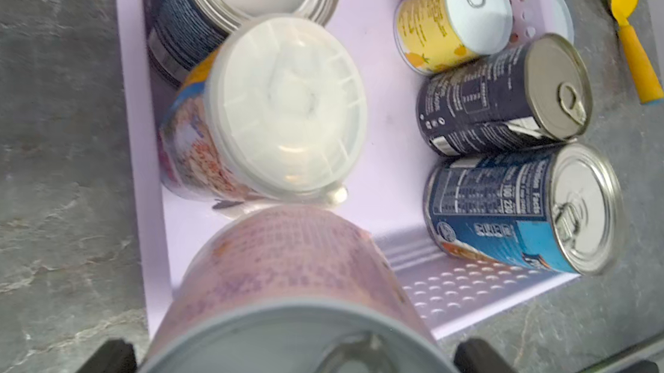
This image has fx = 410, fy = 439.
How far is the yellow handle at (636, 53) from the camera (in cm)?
50.2
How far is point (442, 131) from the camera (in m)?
0.342
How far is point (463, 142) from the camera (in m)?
0.335
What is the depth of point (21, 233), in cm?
22.6
